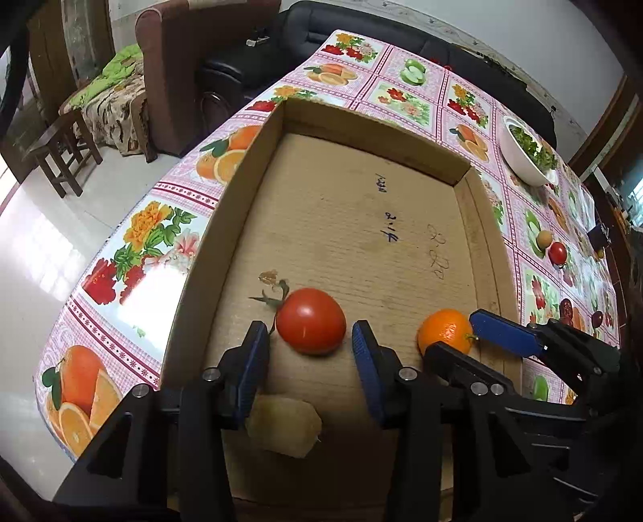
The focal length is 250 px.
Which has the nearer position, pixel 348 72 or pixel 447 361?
pixel 447 361

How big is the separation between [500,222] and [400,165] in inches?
5.71

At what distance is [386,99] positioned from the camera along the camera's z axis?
0.960 ft

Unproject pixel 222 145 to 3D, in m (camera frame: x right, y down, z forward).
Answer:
(-0.080, -0.109, 0.201)

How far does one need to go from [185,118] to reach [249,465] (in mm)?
1421

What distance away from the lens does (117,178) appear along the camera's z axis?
3.636 ft

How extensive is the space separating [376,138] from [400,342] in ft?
0.593

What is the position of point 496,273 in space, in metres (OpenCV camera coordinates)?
(0.152, 0.008, 0.158)

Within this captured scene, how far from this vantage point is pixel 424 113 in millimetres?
299

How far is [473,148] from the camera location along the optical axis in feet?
0.942

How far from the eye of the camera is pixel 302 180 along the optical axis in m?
0.188

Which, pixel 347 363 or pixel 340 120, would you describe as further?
pixel 340 120

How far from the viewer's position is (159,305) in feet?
0.424

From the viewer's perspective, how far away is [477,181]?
19.6 cm

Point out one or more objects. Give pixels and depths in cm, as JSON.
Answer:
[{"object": "shallow cardboard box", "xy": [225, 224], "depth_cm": 13.4}, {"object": "red tomato", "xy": [310, 326], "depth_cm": 11.1}]

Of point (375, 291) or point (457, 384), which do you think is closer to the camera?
point (457, 384)

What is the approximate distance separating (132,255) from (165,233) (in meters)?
0.029

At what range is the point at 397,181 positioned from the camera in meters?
0.210
